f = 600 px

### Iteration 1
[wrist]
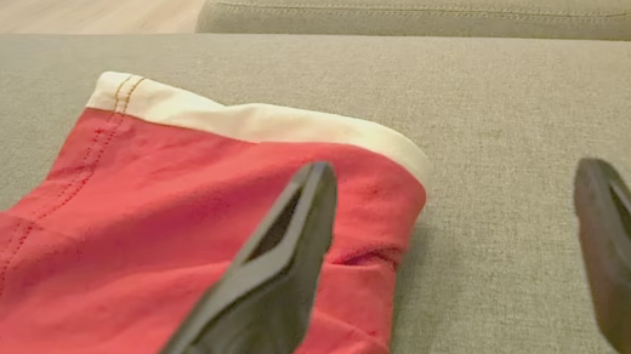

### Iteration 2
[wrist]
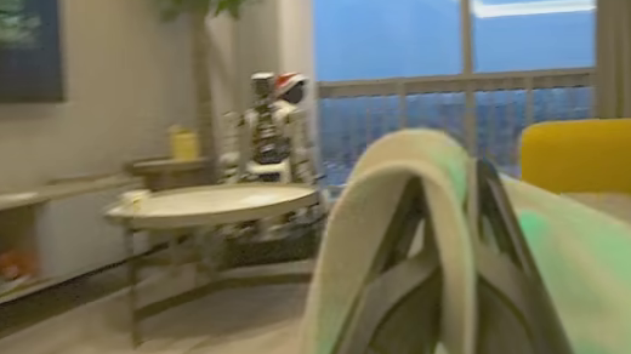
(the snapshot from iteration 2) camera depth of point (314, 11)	387 cm
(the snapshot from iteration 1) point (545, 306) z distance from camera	23 cm

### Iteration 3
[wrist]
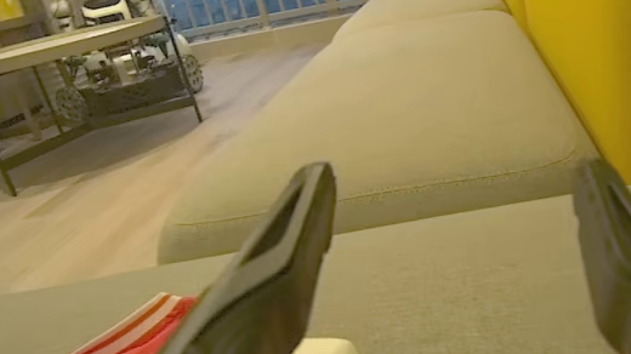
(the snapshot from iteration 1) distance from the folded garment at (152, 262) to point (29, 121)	22 cm
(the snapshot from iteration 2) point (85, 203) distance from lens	263 cm

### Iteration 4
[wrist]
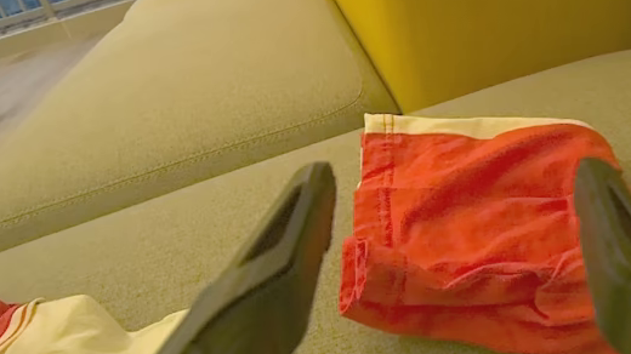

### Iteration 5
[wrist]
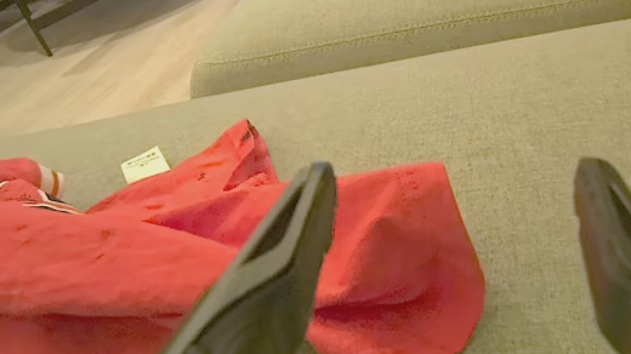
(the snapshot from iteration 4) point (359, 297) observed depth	28 cm
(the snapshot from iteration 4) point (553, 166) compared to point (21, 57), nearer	Point (553, 166)
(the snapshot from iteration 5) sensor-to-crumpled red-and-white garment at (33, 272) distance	27 cm
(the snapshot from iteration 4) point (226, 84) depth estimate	84 cm
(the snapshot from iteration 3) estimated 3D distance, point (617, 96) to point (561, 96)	23 cm
